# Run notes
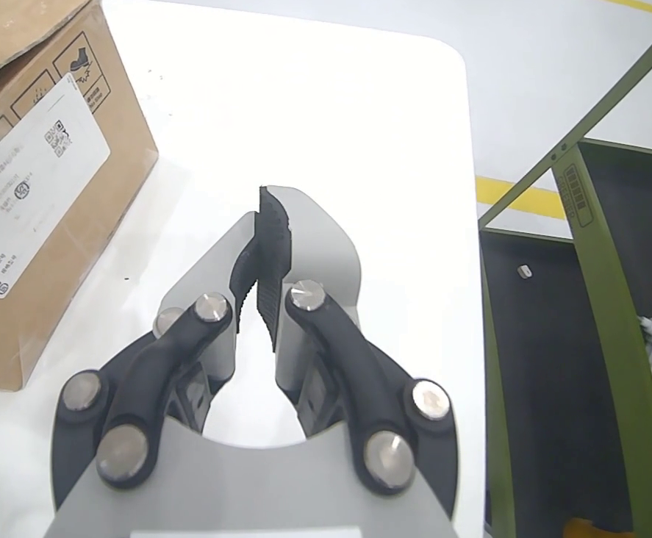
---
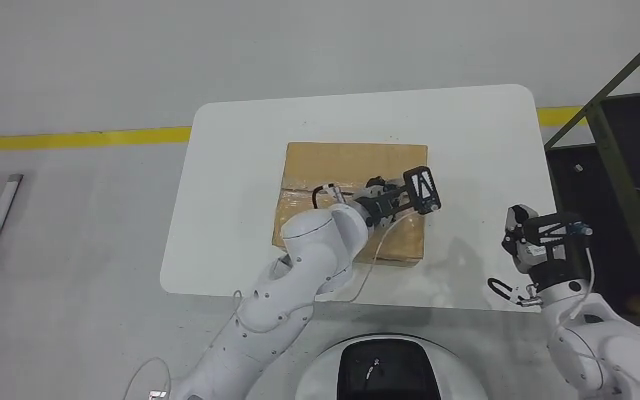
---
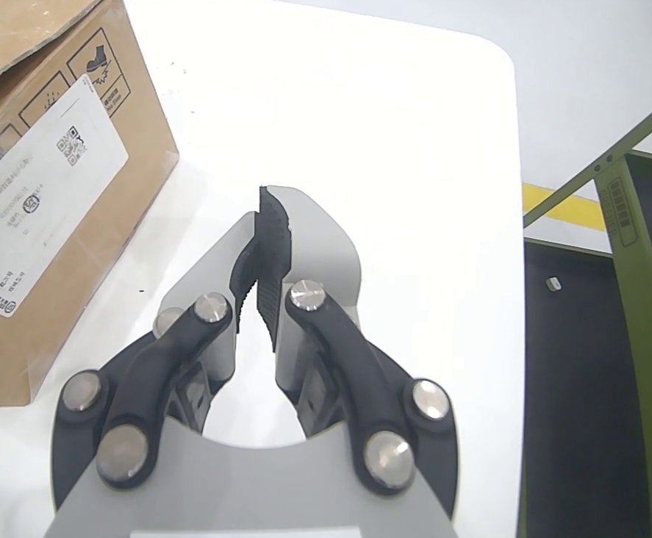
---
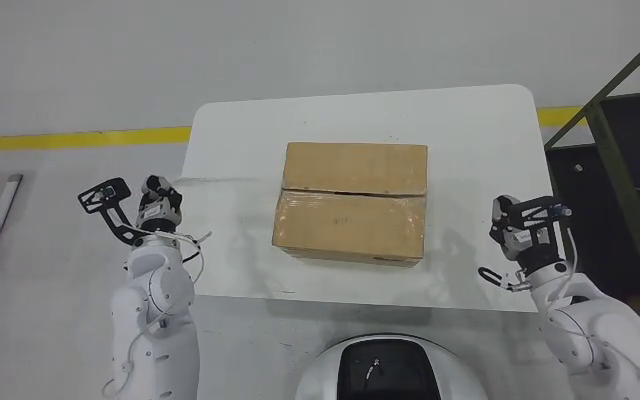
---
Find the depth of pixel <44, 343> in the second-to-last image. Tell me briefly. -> 216 millimeters or so.
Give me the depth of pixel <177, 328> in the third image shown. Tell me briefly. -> Roughly 77 millimeters from the viewpoint.
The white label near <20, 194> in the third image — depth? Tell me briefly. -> Close to 152 millimeters.
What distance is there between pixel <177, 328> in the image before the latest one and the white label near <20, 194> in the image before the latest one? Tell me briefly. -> About 152 millimeters, straight-line.
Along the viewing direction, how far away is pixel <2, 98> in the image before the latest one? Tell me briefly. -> Approximately 124 millimeters.
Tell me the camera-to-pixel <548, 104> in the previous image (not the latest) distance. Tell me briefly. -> 1264 millimeters.
